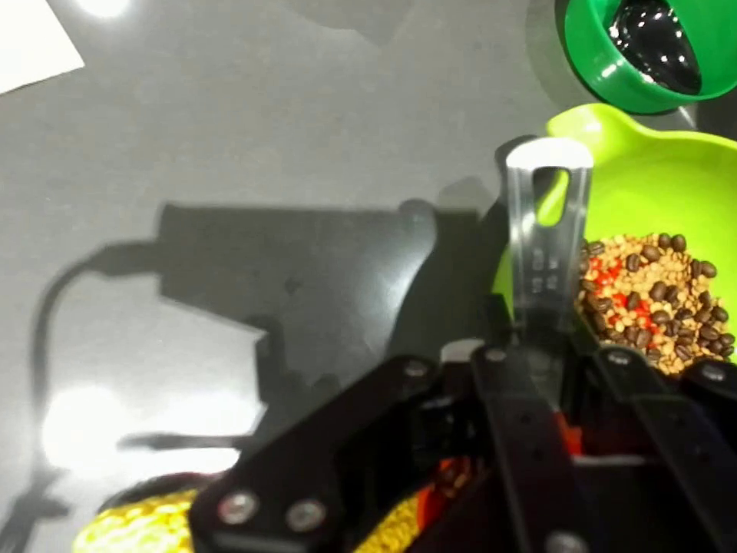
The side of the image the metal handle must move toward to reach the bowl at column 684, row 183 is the right.
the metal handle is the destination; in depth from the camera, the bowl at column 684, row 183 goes closer
